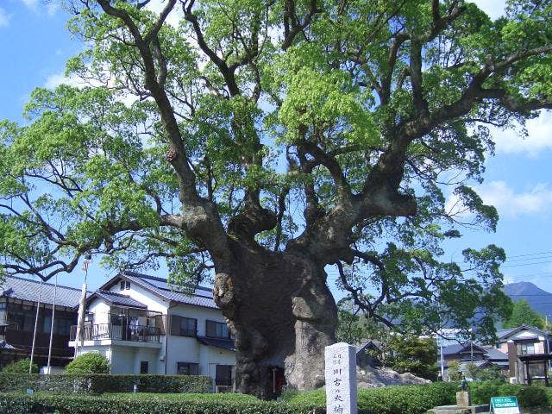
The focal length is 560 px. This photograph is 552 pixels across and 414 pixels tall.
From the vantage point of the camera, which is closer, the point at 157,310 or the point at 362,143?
the point at 362,143

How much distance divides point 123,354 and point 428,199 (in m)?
20.5

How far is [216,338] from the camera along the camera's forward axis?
1391 inches

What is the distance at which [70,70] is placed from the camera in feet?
52.5

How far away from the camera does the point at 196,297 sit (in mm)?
35938

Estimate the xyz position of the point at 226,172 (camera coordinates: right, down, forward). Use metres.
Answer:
(-1.48, -1.01, 16.78)

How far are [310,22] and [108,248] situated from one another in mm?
8737

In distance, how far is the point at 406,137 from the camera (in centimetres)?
1565

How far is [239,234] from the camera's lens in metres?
17.2

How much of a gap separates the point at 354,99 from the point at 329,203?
6564mm

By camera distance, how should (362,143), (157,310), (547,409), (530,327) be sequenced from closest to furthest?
1. (362,143)
2. (547,409)
3. (157,310)
4. (530,327)

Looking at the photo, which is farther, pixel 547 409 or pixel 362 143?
pixel 547 409

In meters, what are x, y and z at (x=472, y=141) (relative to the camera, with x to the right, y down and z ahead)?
(5.94, -2.00, 17.08)

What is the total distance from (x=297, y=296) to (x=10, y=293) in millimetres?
22057

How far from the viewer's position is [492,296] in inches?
683

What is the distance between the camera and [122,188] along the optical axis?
14188 millimetres

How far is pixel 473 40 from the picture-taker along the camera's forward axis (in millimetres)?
13555

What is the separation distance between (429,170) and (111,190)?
33.7ft

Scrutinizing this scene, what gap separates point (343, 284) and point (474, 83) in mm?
8612

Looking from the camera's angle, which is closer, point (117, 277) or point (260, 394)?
point (260, 394)

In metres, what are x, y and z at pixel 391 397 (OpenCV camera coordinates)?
(2.58, 4.27, 12.66)

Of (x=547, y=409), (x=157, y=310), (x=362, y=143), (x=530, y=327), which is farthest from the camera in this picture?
(x=530, y=327)

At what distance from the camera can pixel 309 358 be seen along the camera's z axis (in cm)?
1527
